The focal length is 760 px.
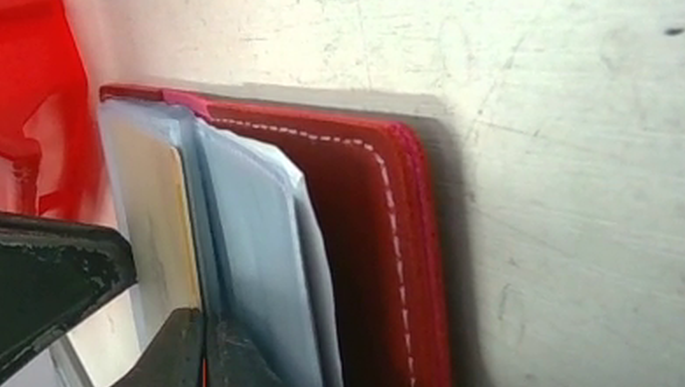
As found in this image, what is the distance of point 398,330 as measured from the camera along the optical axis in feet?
0.306

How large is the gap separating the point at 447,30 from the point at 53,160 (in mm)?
207

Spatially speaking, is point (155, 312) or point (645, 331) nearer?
point (645, 331)

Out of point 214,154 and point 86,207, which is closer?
point 214,154

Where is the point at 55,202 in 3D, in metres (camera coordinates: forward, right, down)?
(0.272, -0.107, 0.003)

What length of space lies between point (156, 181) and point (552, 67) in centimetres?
10.3

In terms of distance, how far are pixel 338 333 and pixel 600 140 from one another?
0.052 meters

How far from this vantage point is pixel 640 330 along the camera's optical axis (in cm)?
6.9

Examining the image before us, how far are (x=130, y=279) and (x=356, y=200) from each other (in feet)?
0.374

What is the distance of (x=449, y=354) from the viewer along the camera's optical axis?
0.309 ft

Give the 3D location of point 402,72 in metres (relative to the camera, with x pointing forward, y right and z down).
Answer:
(0.091, 0.006, -0.014)

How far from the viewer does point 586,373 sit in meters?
0.076

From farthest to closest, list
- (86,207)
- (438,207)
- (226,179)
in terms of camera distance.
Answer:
(86,207) → (226,179) → (438,207)

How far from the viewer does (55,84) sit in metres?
0.242

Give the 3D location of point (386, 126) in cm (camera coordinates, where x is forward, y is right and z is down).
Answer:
(8.9, 0.5, -0.7)

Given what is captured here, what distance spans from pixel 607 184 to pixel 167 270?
114 mm

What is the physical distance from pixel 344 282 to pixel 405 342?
0.048 ft

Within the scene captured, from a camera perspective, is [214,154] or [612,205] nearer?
[612,205]

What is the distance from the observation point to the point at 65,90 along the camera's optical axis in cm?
24.5

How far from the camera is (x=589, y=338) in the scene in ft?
0.246

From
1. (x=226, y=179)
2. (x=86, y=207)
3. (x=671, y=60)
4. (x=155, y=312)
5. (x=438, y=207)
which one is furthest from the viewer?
(x=86, y=207)

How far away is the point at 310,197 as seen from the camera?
10.7 cm

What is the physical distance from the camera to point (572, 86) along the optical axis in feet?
0.227
